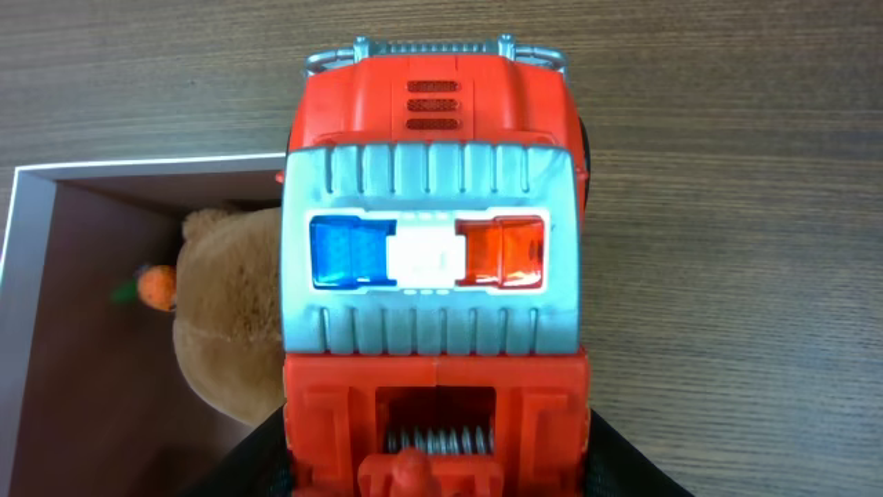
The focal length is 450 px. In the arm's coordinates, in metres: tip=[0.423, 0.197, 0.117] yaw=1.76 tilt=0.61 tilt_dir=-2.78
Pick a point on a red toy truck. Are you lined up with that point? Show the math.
Red toy truck: at (435, 249)
Going straight down, the gripper lands at: (436, 411)
Error right in the picture ≈ 0.003 m
Error up in the picture ≈ 0.029 m
Picture right, in the arm's axes = (cos(yaw), sin(yaw)) = (cos(1.76), sin(1.76)) = (-0.188, 0.982)
Picture up, in the arm's axes = (-sin(yaw), cos(yaw)) = (-0.982, -0.188)
Move = error right * picture right + error up * picture up = 0.003 * (-0.188, 0.982) + 0.029 * (-0.982, -0.188) = (-0.029, -0.003) m
Goal = tip + move = (0.423, 0.197) + (-0.029, -0.003) = (0.394, 0.194) m
Distance to move = sqrt((-0.029)^2 + (-0.003)^2) = 0.029 m
Lined up (within 0.02 m)? 0.029 >= 0.02, so no
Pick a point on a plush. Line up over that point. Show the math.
Plush: at (226, 325)
Going straight down, the gripper lands at: (436, 411)
Error right in the picture ≈ -0.085 m
Error up in the picture ≈ 0.017 m
Picture right, in the arm's axes = (cos(yaw), sin(yaw)) = (cos(1.76), sin(1.76)) = (-0.188, 0.982)
Picture up, in the arm's axes = (-sin(yaw), cos(yaw)) = (-0.982, -0.188)
Move = error right * picture right + error up * picture up = -0.085 * (-0.188, 0.982) + 0.017 * (-0.982, -0.188) = (-0.001, -0.087) m
Goal = tip + move = (0.423, 0.197) + (-0.001, -0.087) = (0.422, 0.110) m
Distance to move = sqrt((-0.001)^2 + (-0.087)^2) = 0.087 m
Lined up before moving (within 0.02 m)? 0.087 >= 0.02, so no
